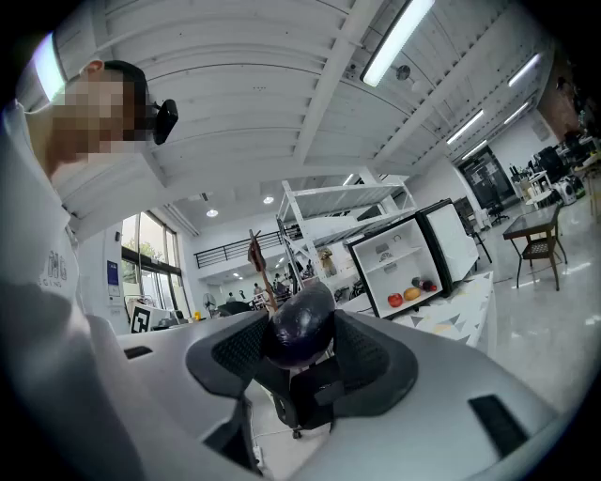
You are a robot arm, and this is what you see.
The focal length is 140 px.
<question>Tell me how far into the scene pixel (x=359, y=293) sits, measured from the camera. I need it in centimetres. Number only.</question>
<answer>173.8</answer>
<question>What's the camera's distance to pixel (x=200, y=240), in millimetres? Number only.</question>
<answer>6139</answer>
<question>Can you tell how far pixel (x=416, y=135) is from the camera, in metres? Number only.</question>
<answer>2.135</answer>
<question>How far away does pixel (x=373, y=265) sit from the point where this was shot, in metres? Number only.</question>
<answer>0.857</answer>
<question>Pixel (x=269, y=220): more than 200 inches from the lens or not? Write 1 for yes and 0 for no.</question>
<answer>1</answer>
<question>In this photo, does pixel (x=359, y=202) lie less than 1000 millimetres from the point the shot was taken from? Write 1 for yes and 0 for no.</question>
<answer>0</answer>
